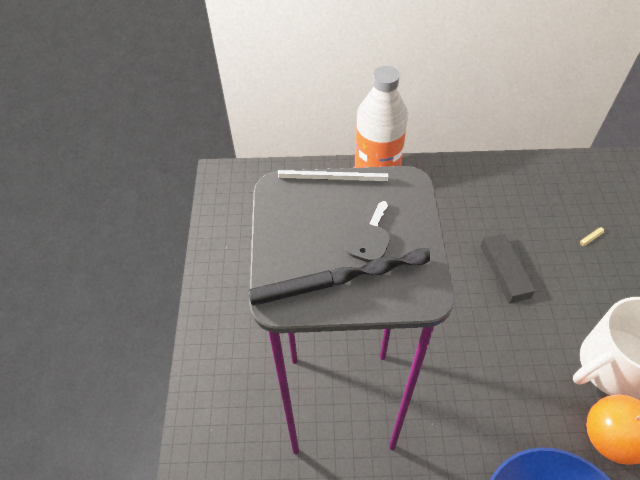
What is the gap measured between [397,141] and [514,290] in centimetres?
22.9

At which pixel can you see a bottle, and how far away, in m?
(381, 122), 0.684 m

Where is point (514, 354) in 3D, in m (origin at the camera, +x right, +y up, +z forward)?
(0.224, -0.132, 0.666)

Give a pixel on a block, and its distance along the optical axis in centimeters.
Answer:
(507, 268), 71.1 centimeters

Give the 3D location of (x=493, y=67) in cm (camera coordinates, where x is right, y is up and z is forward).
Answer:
(33.9, 33.7, 112.9)

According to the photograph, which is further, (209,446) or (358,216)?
(209,446)

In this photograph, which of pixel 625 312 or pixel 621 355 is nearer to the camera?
pixel 621 355

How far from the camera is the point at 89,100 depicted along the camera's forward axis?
207.7cm

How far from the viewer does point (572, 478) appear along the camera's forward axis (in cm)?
57.7

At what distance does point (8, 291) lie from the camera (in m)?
1.63

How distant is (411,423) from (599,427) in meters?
0.19

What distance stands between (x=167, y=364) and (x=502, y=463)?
1.09 meters

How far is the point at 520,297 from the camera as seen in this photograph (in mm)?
697

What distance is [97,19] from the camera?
2358 millimetres

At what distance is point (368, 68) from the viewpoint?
1.12 metres

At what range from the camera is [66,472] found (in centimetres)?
134.3

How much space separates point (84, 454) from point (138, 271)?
1.671ft

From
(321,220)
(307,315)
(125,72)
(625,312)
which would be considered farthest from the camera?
(125,72)

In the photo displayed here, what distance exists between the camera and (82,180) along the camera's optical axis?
6.100 feet
